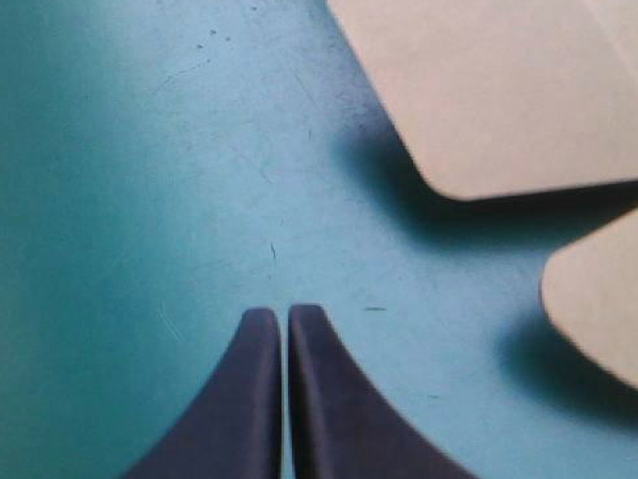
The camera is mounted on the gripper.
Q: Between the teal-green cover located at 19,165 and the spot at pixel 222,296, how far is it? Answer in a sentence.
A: The real-world distance between the spot at pixel 222,296 and the teal-green cover located at 19,165 is approximately 13.1 centimetres.
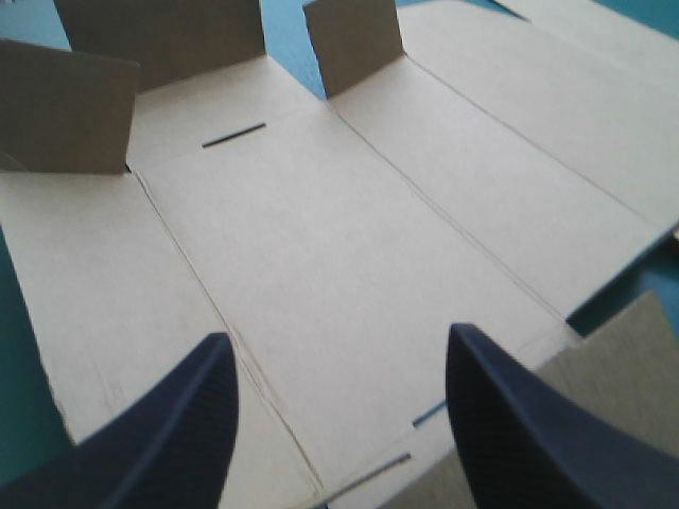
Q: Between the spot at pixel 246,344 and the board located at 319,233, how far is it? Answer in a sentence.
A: The real-world distance between the board located at 319,233 and the spot at pixel 246,344 is approximately 9.8 centimetres.
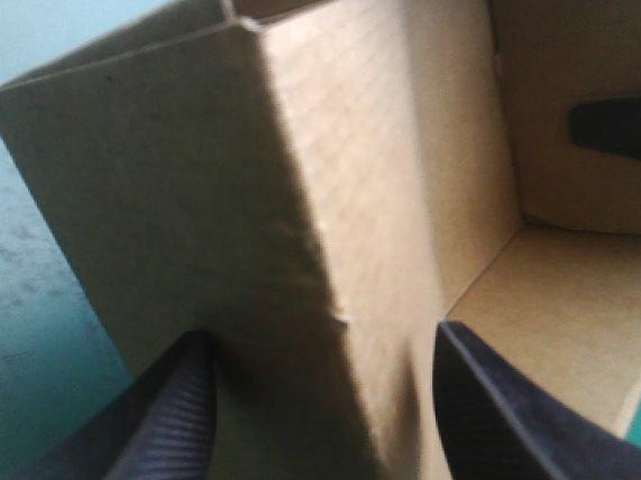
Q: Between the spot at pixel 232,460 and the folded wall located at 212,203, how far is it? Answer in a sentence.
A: The real-world distance between the folded wall located at 212,203 and the spot at pixel 232,460 is approximately 8.2 centimetres.
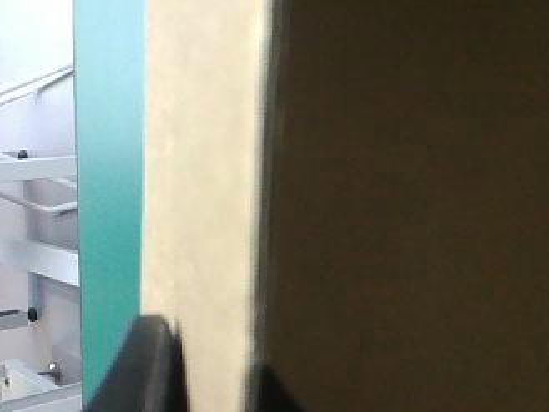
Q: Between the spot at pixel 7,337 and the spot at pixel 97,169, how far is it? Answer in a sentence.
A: The real-world distance between the spot at pixel 97,169 and the spot at pixel 7,337 is approximately 260.2 centimetres.
